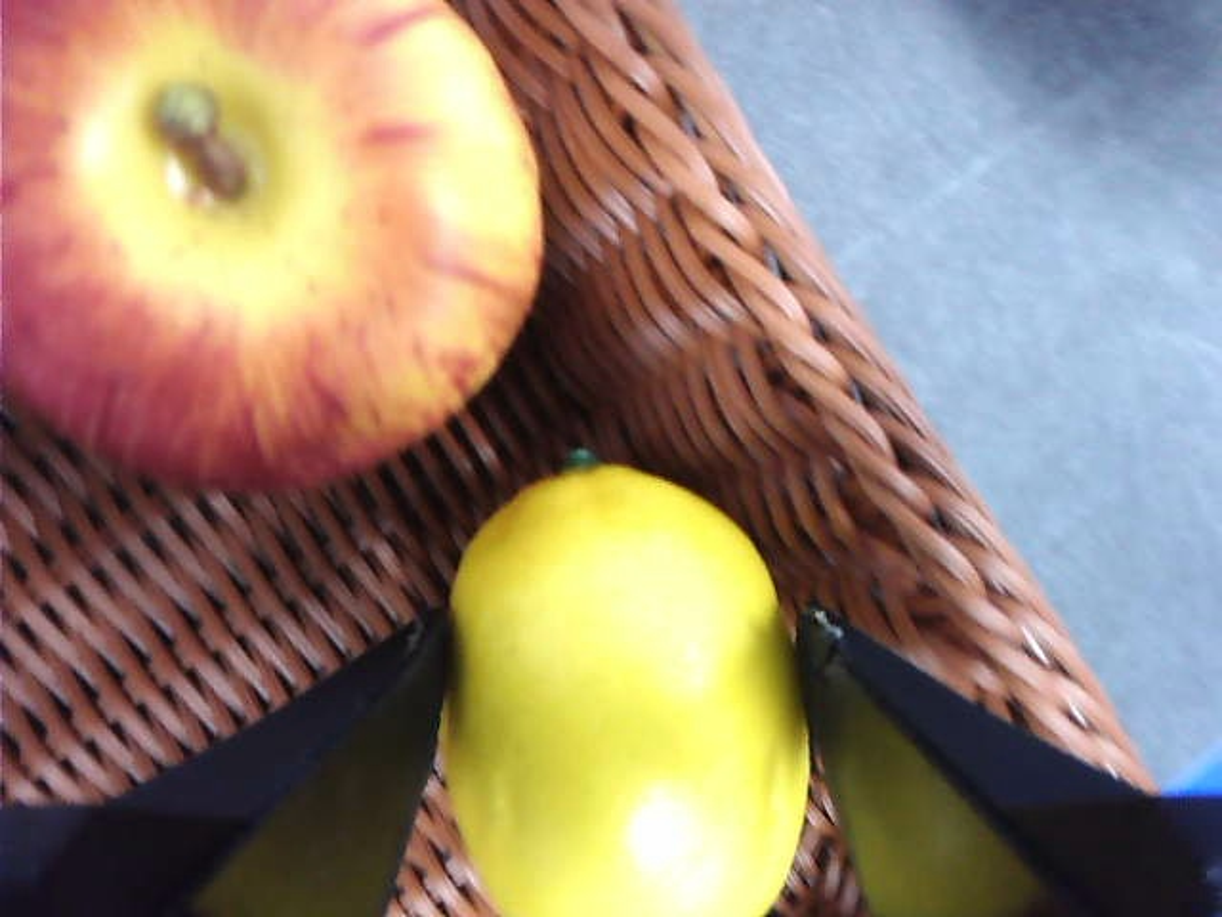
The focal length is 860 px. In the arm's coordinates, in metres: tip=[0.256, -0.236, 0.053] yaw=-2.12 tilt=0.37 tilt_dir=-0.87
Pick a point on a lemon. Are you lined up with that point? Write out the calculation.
Lemon: at (621, 696)
Spot straight below the gripper: (624, 635)
Gap right in the picture ≈ -0.003 m
Gap up in the picture ≈ -0.003 m
Picture right, in the arm's axes = (cos(yaw), sin(yaw)) = (cos(-2.12), sin(-2.12)) = (-0.522, -0.853)
Picture up, in the arm's axes = (-sin(yaw), cos(yaw)) = (0.853, -0.522)
Move = gap right * picture right + gap up * picture up = -0.003 * (-0.522, -0.853) + (-0.003) * (0.853, -0.522) = (-0.001, 0.004) m
Goal = tip + move = (0.256, -0.236) + (-0.001, 0.004) = (0.255, -0.232) m
Distance to move = sqrt((-0.001)^2 + 0.004^2) = 0.004 m
Lined up (within 0.02 m)? 0.004 < 0.02, so yes
